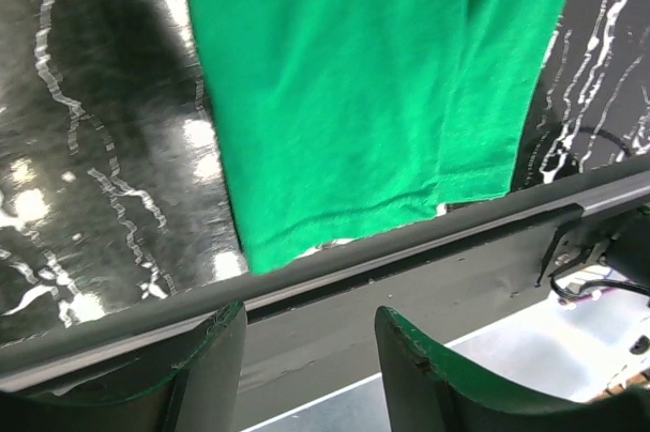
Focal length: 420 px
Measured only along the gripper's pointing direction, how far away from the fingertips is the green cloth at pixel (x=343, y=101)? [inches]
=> 4.3
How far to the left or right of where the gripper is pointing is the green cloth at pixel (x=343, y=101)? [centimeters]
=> right by 1.5
